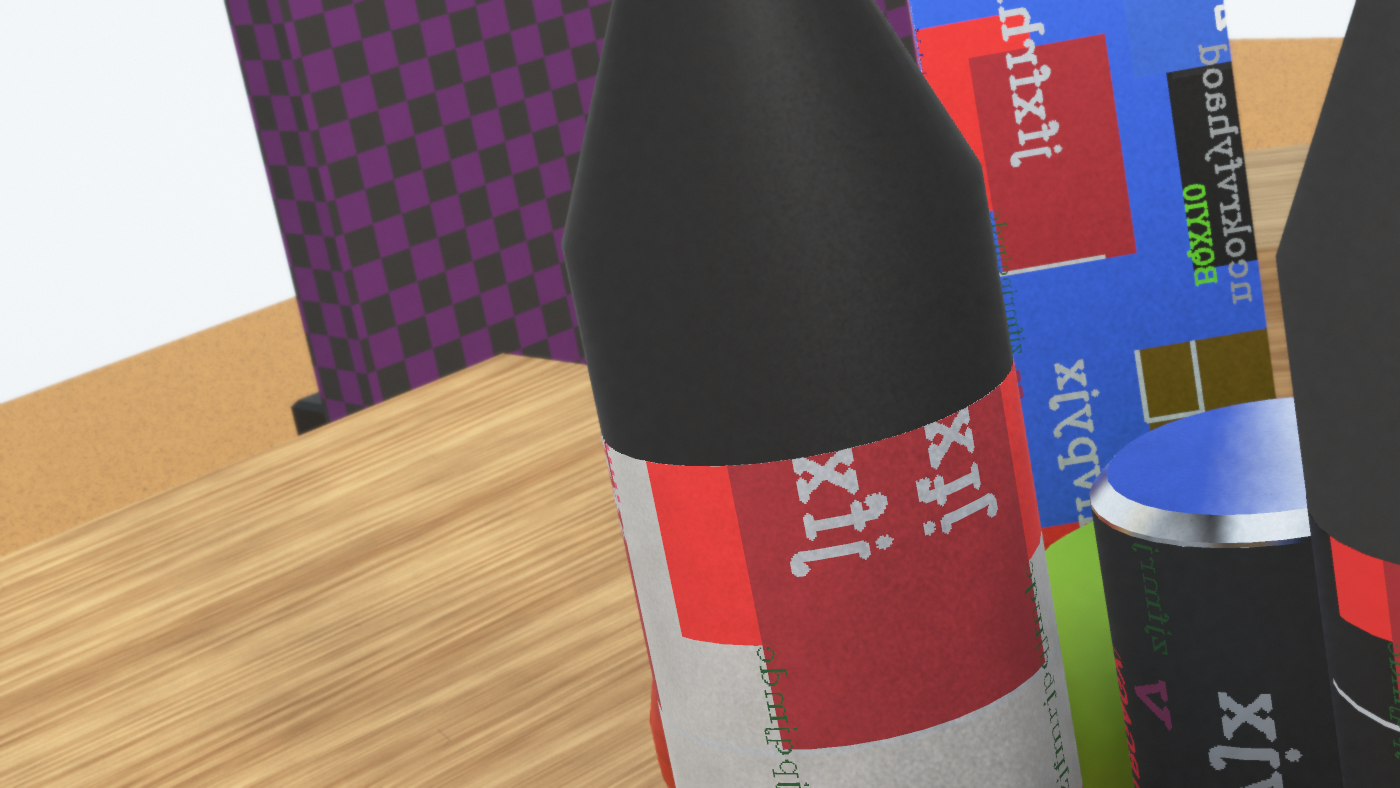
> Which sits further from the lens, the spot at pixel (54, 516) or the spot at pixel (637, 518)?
spot at pixel (54, 516)
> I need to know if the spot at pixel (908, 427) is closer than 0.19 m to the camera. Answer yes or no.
No.
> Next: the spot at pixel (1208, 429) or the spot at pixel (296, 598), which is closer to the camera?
spot at pixel (1208, 429)
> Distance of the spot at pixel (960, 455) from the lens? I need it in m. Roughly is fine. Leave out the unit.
0.44
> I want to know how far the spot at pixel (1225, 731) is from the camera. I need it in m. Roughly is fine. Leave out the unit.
0.49
